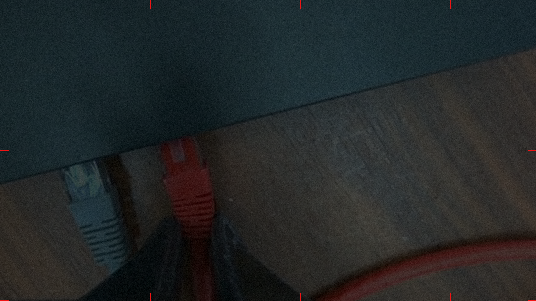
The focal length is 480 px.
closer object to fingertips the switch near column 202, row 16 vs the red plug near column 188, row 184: The red plug.
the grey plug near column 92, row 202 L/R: Left.
